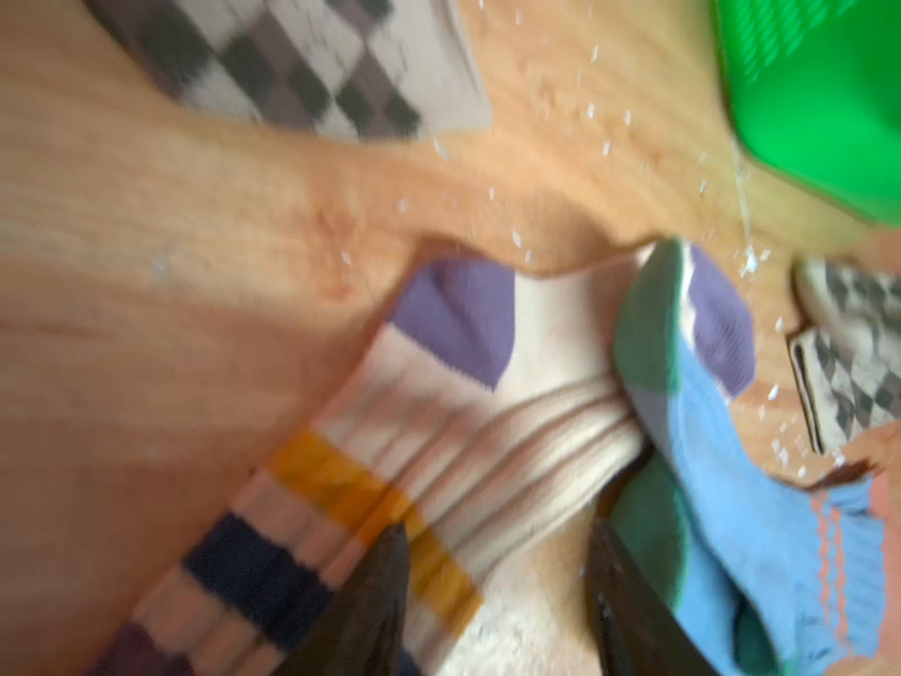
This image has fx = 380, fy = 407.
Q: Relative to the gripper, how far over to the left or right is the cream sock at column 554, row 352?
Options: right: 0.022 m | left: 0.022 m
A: right: 0.022 m
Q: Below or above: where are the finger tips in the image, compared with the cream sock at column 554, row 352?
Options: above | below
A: below
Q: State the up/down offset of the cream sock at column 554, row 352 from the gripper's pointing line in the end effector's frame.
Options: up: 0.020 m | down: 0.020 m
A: up: 0.020 m
